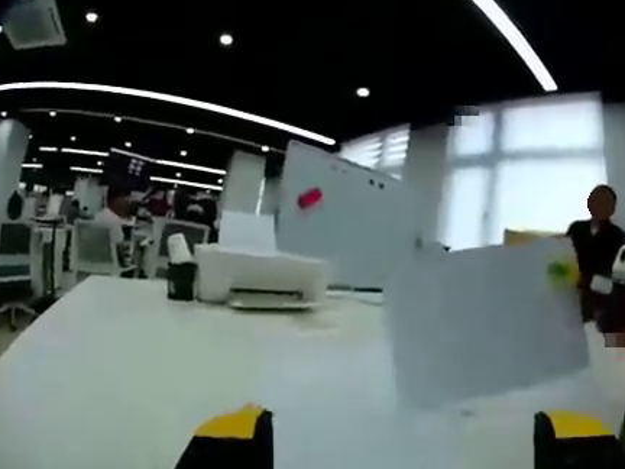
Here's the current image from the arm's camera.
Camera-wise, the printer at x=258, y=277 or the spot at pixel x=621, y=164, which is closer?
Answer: That would be the printer at x=258, y=277.
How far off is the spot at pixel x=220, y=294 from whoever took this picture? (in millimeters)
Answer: Somewhere near 839 mm.
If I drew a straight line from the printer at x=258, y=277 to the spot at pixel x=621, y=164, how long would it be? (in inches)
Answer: Roughly 103.9 in in a straight line.
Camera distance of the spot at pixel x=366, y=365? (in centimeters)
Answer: 48.6 cm, roughly.
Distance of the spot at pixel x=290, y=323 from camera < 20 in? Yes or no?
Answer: no
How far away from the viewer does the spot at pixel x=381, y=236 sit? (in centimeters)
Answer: Estimated at 154.8 cm.
